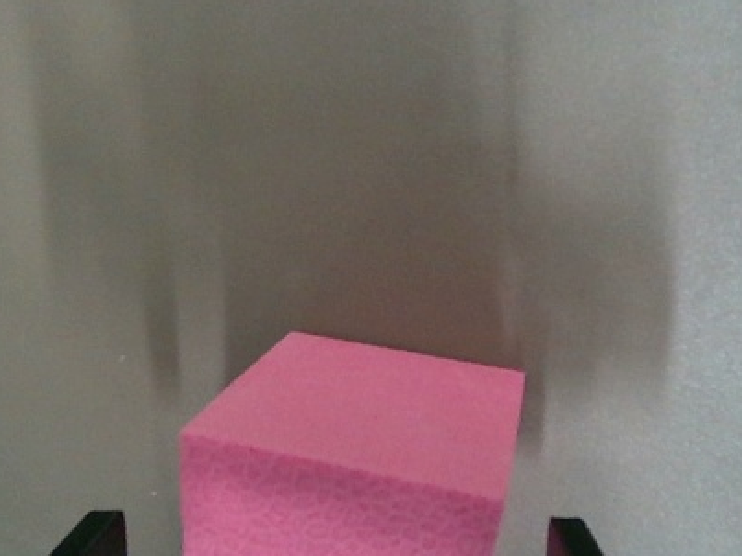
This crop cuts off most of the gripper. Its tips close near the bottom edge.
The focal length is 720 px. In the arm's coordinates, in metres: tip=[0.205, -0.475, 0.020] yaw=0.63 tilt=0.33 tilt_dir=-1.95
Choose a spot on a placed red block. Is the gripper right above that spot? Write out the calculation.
Placed red block: pixel (350, 525)
Spot straight below the gripper: (338, 553)
Error right in the picture ≈ 0.013 m
Error up in the picture ≈ 0.029 m
Picture right, in the arm's axes = (cos(yaw), sin(yaw)) = (cos(0.63), sin(0.63)) = (0.808, 0.589)
Picture up, in the arm's axes = (-sin(yaw), cos(yaw)) = (-0.589, 0.808)
Move = error right · picture right + error up · picture up = 0.013 · (0.808, 0.589) + 0.029 · (-0.589, 0.808) = (-0.007, 0.031) m
Target = tip + move = (0.205, -0.475) + (-0.007, 0.031) = (0.198, -0.444) m
Length of the move = √((-0.007)² + 0.031²) = 0.032 m
Lined up (within 0.02 m)? 0.032 ≥ 0.02, so no
